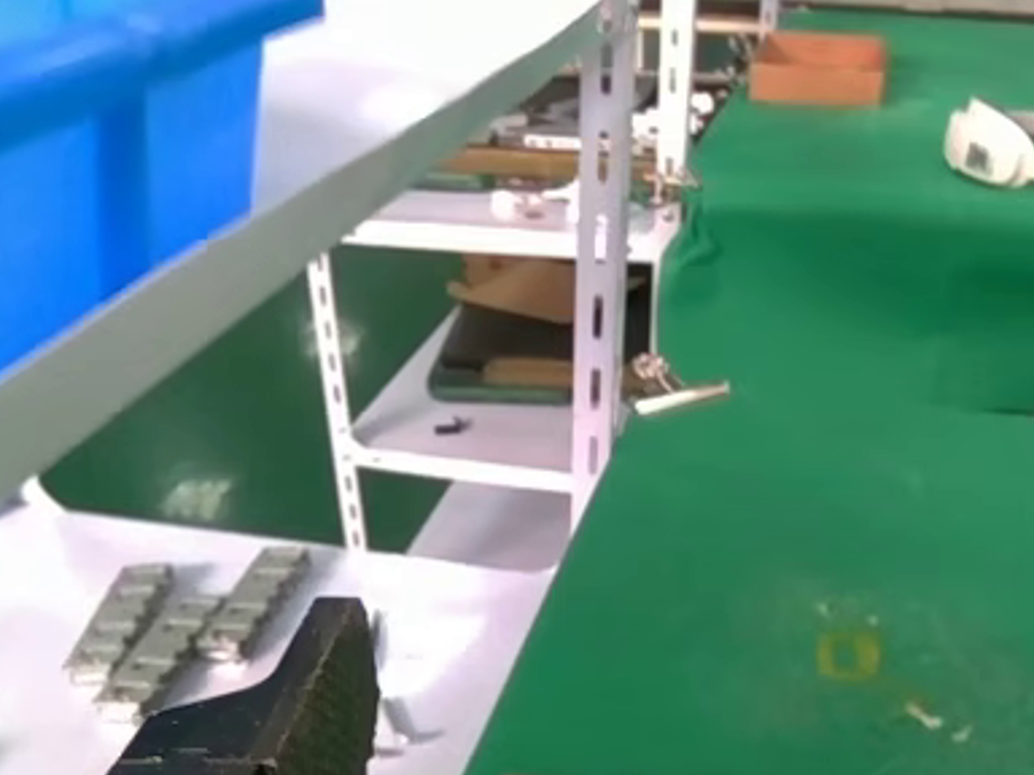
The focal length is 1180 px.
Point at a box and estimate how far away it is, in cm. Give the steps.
Location: (814, 68)
Endpoints: (755, 68), (884, 68)
Span in pixels = 884 - 755 = 129 px
Real span ≈ 17.5 cm
Depth = focal length · real span / span in pixels = 1180 · 17.5 / 129 = 160.1 cm
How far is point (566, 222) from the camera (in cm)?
146.1
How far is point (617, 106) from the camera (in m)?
0.65
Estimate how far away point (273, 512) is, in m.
2.07
